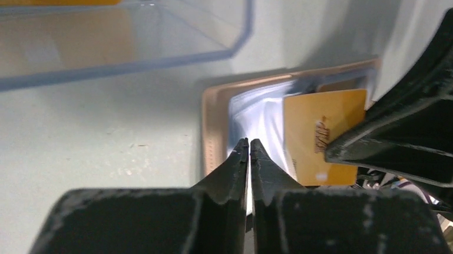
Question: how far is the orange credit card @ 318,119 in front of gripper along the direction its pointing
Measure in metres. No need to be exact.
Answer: Approx. 0.03 m.

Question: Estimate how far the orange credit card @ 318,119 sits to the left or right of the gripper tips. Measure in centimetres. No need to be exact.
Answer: Right: 5 cm.

